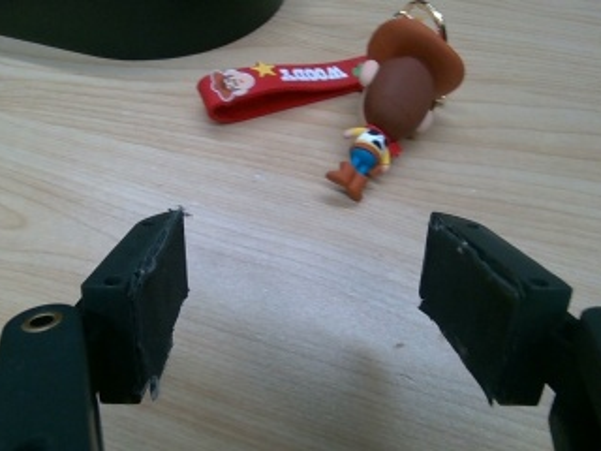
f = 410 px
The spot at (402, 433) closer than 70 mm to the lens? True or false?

false

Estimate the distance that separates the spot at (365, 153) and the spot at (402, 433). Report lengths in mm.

91 mm

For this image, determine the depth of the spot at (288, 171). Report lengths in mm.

161 mm

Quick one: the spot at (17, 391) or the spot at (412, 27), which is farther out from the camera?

the spot at (412, 27)

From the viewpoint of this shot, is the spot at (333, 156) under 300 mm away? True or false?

true

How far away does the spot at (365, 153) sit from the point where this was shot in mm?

151 mm

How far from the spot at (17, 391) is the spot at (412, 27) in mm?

164 mm

